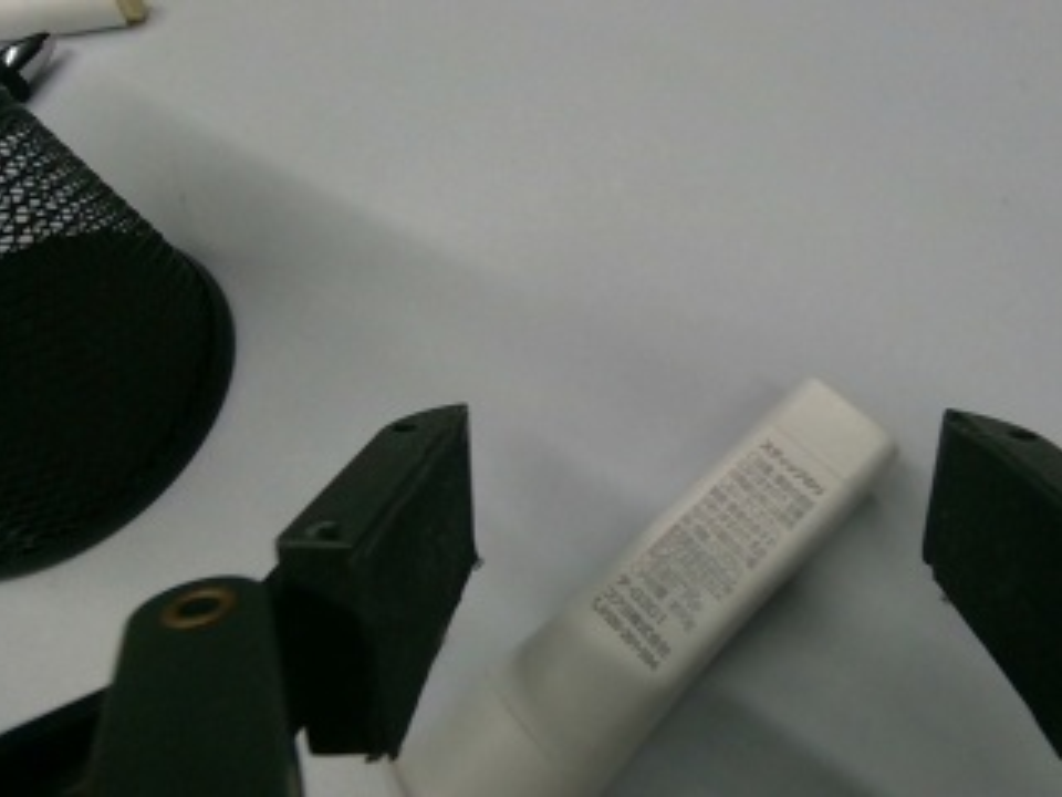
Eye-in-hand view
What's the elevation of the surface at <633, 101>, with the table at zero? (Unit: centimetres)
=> 0.0
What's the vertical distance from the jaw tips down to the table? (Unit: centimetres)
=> 2.6
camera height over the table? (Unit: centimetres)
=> 13.0
